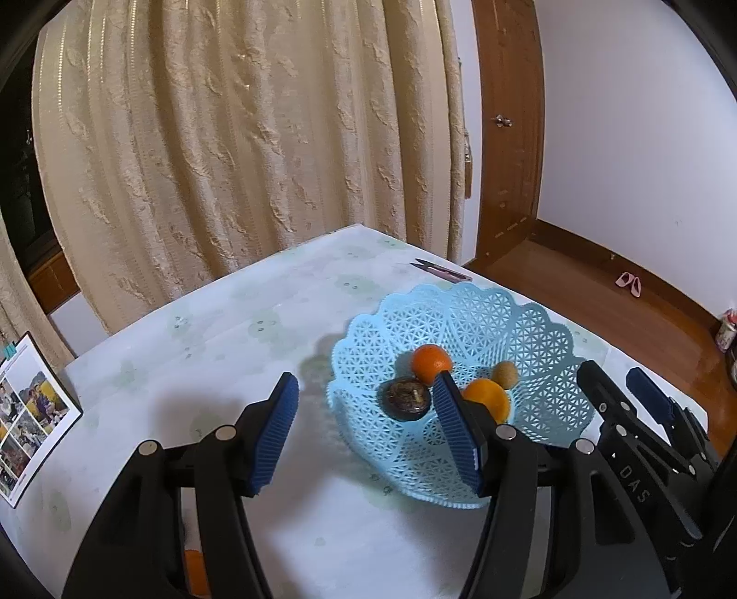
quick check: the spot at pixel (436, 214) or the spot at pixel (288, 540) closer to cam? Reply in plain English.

Looking at the spot at pixel (436, 214) and the spot at pixel (288, 540), the camera sits closer to the spot at pixel (288, 540).

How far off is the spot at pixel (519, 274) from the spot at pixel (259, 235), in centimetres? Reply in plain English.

distance from the spot at pixel (259, 235) to the spot at pixel (519, 274) is roughly 164.8 cm

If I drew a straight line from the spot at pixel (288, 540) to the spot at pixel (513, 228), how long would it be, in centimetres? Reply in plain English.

Straight-line distance, the spot at pixel (288, 540) to the spot at pixel (513, 228): 210.4 cm.

